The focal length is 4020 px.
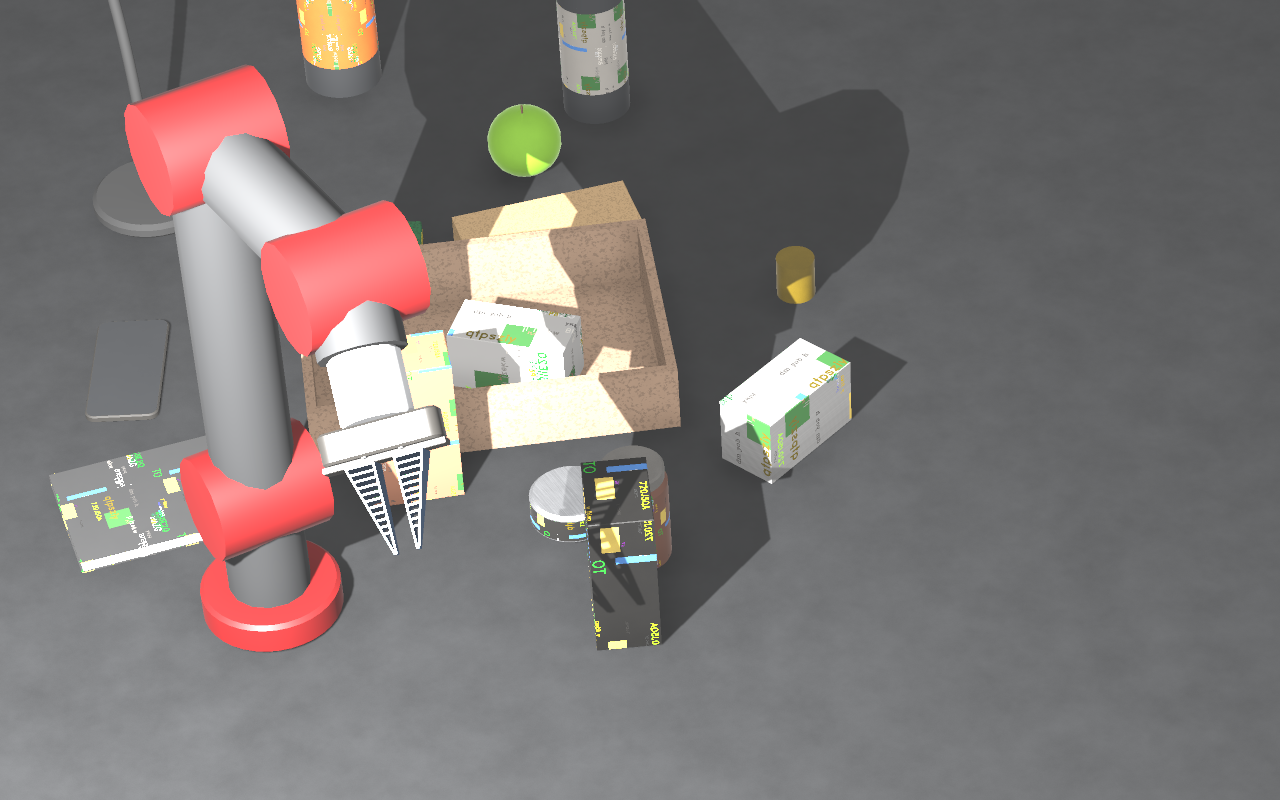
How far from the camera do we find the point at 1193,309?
4256 mm

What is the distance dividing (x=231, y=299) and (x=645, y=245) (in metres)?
0.710

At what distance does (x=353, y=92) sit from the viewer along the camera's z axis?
462.7 cm

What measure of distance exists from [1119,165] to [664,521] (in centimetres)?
81.3

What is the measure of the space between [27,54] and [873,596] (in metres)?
1.374

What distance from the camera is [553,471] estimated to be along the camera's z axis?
4.051 metres

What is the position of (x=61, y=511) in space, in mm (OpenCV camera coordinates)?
(-589, 114, 4092)

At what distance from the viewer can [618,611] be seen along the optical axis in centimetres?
386.5

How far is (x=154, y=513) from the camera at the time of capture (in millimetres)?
4063

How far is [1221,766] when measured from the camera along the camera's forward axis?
373.5cm

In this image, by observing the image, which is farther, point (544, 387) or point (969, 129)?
point (969, 129)

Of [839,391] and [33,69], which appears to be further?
[33,69]

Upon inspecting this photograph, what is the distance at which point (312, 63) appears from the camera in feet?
15.136

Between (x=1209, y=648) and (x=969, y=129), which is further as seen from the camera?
(x=969, y=129)

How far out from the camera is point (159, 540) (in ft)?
13.224

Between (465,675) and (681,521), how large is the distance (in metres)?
0.299

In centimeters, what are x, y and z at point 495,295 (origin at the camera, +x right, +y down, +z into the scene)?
(-15.6, -11.3, 432.8)
